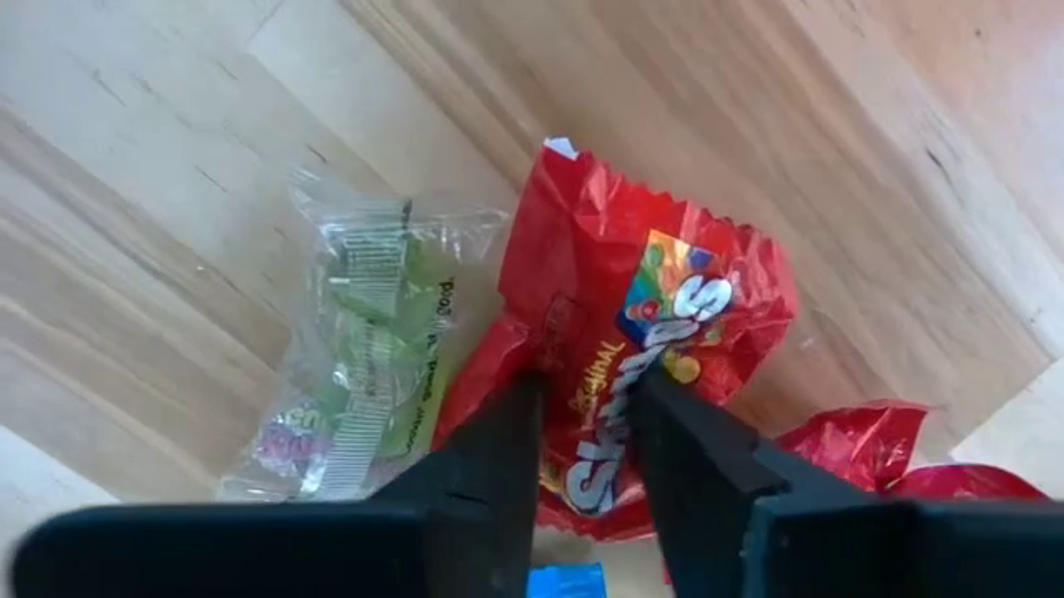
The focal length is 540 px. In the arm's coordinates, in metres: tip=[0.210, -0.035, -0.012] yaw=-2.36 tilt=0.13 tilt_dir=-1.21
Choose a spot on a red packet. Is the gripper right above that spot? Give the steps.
Red packet: at (640, 359)
Spot straight below the gripper: (595, 390)
Gap right in the picture ≈ 0.005 m
Gap up in the picture ≈ 0.012 m
Picture right, in the arm's axes = (cos(yaw), sin(yaw)) = (cos(-2.36), sin(-2.36)) = (-0.710, -0.704)
Picture up, in the arm's axes = (-sin(yaw), cos(yaw)) = (0.704, -0.710)
Move = gap right × picture right + gap up × picture up = 0.005 × (-0.710, -0.704) + 0.012 × (0.704, -0.710) = (0.005, -0.012) m
New position = tip + move = (0.210, -0.035) + (0.005, -0.012) = (0.215, -0.047) m
Distance to move = √(0.005² + (-0.012)²) = 0.013 m
Lined up (within 0.02 m)? 0.013 < 0.02, so yes
